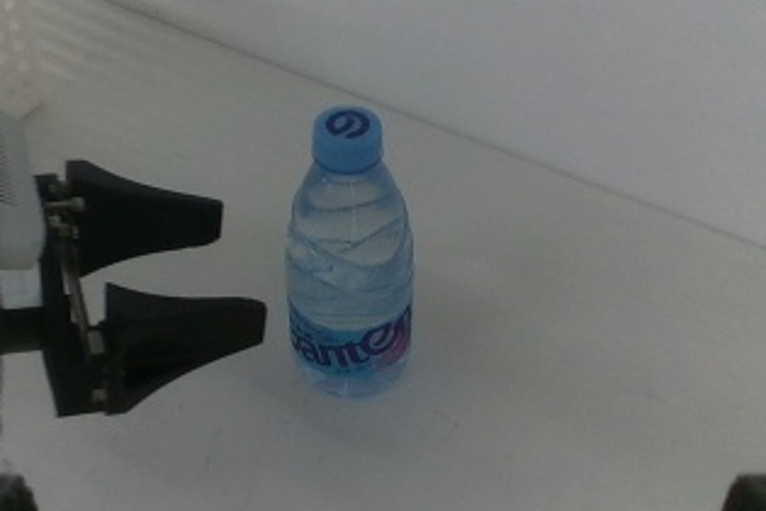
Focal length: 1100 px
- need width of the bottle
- 6.1 centimeters
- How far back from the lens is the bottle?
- 51.2 centimeters
